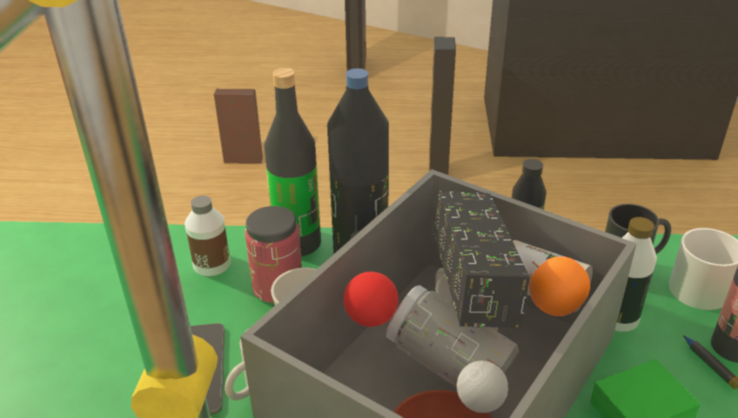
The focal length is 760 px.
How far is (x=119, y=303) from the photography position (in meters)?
1.117

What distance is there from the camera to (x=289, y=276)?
1043 millimetres

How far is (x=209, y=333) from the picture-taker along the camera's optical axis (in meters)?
1.053

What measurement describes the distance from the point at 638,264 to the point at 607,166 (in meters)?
1.910

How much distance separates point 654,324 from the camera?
3.513 feet

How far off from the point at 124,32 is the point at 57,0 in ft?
0.210

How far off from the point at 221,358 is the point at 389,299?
267mm

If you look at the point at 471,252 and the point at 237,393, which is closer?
the point at 471,252

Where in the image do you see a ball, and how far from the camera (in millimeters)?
(371, 299), 893 millimeters

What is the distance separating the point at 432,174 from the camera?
1078mm

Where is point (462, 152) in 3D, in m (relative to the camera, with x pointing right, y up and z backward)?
(0.358, 0.215, -2.900)

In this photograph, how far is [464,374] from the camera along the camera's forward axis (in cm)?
84.1

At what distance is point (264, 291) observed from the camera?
1.097m

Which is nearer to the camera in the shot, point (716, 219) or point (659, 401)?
point (659, 401)

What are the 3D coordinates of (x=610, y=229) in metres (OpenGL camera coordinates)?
(0.352, -0.030, -1.104)

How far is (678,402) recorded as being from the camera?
2.990ft

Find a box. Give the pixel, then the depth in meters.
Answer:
(479, 261), 0.846 meters

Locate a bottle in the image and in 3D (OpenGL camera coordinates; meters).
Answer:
(357,159), at (-0.016, 0.068, -1.054)

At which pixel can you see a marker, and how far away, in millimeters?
[713,362], 996 millimeters

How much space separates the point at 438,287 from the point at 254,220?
273 millimetres

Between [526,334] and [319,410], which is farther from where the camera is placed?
[526,334]
